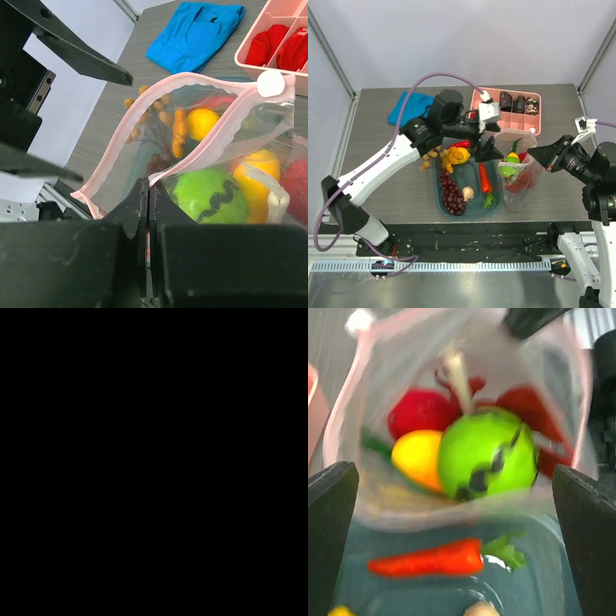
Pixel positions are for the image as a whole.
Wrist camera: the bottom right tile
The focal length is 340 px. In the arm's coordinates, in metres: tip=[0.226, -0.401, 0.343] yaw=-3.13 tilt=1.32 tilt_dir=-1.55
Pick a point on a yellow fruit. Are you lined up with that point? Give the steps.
Yellow fruit: pixel (416, 457)
Going straight down, the gripper lands at: (462, 544)
Offset right in the image ≈ -0.040 m
Offset up in the image ≈ 0.059 m
Image right, in the arm's axes = (cos(yaw), sin(yaw)) = (cos(-3.13), sin(-3.13)) = (-1.000, -0.012)
Image up, in the arm's axes = (-sin(yaw), cos(yaw)) = (0.012, -1.000)
Move = offset right × image right + offset up × image up = -0.040 × (-1.000, -0.012) + 0.059 × (0.012, -1.000) = (0.041, -0.059) m
Target = tip + move = (0.226, -0.401) + (0.041, -0.059) = (0.267, -0.460) m
Distance to move = √(0.041² + (-0.059)²) = 0.072 m
Lined up (within 0.02 m)? 0.072 ≥ 0.02, so no
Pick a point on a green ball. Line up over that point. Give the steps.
Green ball: pixel (486, 453)
Going straight down, the gripper lands at: (462, 544)
Offset right in the image ≈ 0.019 m
Offset up in the image ≈ 0.037 m
Image right, in the arm's axes = (cos(yaw), sin(yaw)) = (cos(-3.13), sin(-3.13)) = (-1.000, -0.012)
Image up, in the arm's axes = (-sin(yaw), cos(yaw)) = (0.012, -1.000)
Move = offset right × image right + offset up × image up = 0.019 × (-1.000, -0.012) + 0.037 × (0.012, -1.000) = (-0.019, -0.037) m
Target = tip + move = (0.226, -0.401) + (-0.019, -0.037) = (0.207, -0.438) m
Distance to move = √((-0.019)² + (-0.037)²) = 0.042 m
Lined up to begin with (within 0.02 m)? 0.042 ≥ 0.02, so no
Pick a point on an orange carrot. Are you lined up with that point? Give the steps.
Orange carrot: pixel (439, 558)
Going straight down, the gripper lands at: (462, 544)
Offset right in the image ≈ -0.028 m
Offset up in the image ≈ -0.016 m
Image right, in the arm's axes = (cos(yaw), sin(yaw)) = (cos(-3.13), sin(-3.13)) = (-1.000, -0.012)
Image up, in the arm's axes = (-sin(yaw), cos(yaw)) = (0.012, -1.000)
Move = offset right × image right + offset up × image up = -0.028 × (-1.000, -0.012) + (-0.016) × (0.012, -1.000) = (0.028, 0.016) m
Target = tip + move = (0.226, -0.401) + (0.028, 0.016) = (0.254, -0.385) m
Distance to move = √(0.028² + 0.016²) = 0.032 m
Lined up (within 0.02 m)? 0.032 ≥ 0.02, so no
